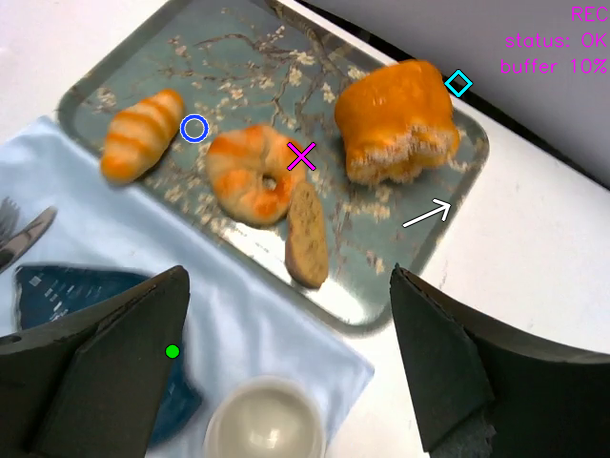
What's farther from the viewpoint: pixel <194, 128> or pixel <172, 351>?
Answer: Pixel <194, 128>.
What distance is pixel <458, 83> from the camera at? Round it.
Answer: 20 inches.
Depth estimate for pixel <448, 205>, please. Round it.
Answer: 17 inches.
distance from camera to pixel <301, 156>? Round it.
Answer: 16 inches.
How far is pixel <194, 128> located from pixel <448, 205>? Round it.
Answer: 12 inches.
